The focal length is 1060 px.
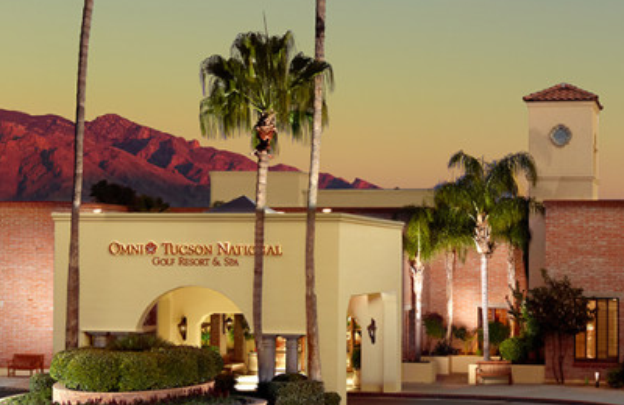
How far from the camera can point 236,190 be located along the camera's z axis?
58106 millimetres

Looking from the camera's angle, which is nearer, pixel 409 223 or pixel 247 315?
pixel 247 315

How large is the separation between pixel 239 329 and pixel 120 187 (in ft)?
147

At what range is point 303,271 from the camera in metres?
27.8

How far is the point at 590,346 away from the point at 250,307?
12.5 meters

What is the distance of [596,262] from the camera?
112 feet

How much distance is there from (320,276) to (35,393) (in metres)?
7.42

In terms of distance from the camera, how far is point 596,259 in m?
34.1

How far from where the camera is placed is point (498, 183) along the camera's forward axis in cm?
3720

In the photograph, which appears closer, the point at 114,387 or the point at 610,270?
the point at 114,387

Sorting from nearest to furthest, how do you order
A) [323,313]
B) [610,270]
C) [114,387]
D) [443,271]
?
[114,387], [323,313], [610,270], [443,271]

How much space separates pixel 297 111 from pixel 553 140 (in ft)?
88.0

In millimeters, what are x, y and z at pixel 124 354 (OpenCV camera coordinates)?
(-4051, 3311, 23676)

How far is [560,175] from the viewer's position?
50.7 m

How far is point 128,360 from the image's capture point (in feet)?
76.7

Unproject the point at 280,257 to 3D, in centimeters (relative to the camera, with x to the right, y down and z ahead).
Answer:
(-81, 144, 2790)

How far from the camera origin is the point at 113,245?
29311mm

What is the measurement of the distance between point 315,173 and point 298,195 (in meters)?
28.1

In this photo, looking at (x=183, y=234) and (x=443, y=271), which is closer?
(x=183, y=234)

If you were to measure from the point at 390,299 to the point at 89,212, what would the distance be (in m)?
9.18

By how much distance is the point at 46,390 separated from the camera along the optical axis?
81.7 ft

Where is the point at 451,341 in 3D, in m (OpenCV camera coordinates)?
(5.26, 5.28, 39.80)

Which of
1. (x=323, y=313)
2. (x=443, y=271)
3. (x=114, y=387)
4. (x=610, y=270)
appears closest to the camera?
(x=114, y=387)
